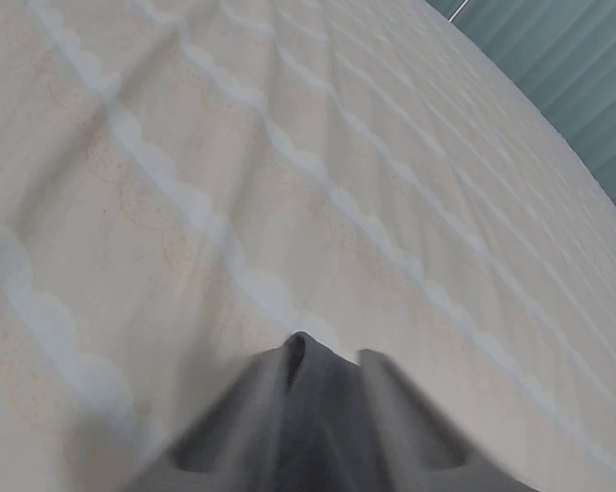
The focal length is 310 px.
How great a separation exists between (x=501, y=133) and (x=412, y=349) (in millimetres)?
442

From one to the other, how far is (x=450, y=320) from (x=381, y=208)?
0.08 metres

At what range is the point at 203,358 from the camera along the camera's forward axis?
0.378 ft

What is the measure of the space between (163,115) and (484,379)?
0.803 feet

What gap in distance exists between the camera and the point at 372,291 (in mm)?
168

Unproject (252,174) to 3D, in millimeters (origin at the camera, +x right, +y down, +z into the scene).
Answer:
(-29, -37, 161)

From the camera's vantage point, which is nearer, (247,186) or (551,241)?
(247,186)

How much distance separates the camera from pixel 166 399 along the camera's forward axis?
10.3 centimetres

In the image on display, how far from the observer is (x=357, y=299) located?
0.16 metres

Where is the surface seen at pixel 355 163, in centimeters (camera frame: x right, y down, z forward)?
(3.3, -5.6, 20.8)

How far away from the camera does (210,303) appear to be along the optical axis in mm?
125

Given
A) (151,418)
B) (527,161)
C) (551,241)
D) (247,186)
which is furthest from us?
(527,161)

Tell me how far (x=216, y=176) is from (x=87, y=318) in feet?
0.28

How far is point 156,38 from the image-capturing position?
0.17 metres

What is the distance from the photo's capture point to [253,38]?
0.707 ft

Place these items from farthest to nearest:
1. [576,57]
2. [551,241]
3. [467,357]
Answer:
[576,57] → [551,241] → [467,357]

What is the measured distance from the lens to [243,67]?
0.19 m

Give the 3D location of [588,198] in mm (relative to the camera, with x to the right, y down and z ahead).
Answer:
(720, -95, 629)

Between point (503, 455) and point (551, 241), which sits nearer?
point (503, 455)

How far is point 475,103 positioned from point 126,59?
19.44 inches

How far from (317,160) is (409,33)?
466mm

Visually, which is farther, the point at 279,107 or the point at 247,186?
the point at 279,107

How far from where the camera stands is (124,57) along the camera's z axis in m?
0.15
